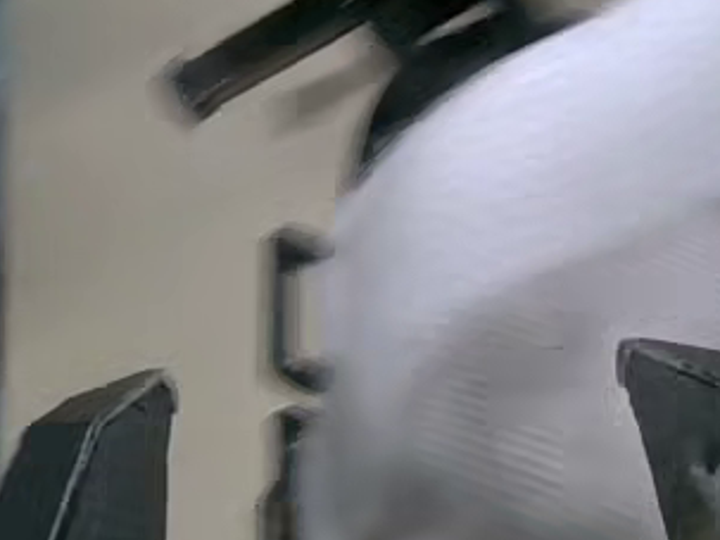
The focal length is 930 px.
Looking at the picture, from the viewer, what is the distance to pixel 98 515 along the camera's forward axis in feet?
0.239

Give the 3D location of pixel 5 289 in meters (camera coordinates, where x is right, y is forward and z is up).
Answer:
(-0.094, 0.243, -0.005)

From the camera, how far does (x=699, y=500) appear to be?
0.083m

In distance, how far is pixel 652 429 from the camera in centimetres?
9.6

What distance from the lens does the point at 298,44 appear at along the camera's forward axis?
171 millimetres

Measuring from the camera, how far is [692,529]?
8.4 cm

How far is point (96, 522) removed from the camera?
0.072 meters

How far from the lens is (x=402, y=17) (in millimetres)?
173

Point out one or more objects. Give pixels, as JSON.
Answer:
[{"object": "white strap", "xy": [645, 289]}]

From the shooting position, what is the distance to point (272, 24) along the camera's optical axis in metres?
0.169
